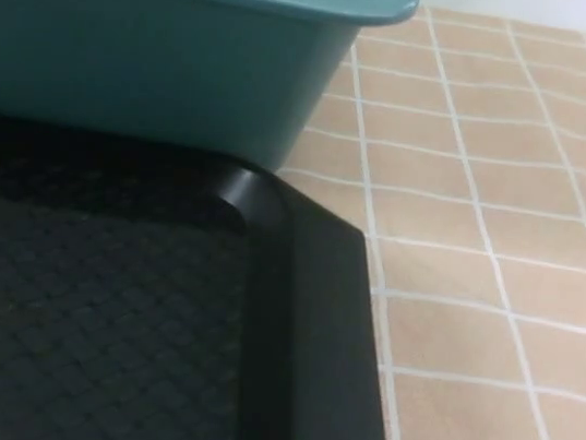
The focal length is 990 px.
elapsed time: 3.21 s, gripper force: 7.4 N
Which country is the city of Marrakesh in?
Marrakesh is in Morocco.

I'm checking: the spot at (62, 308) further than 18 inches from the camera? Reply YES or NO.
NO

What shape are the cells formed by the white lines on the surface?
Roughly rectangular

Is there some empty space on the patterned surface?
Yes, the right side of the patterned surface is clear.

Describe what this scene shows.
A black tray with a textured base and a teal plastic container sit close together on a surface covered with a tan and white checked pattern. Both are only partly in view, and the right side of the surface is empty. A pale area shows in the top right corner.

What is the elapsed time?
3.21 s

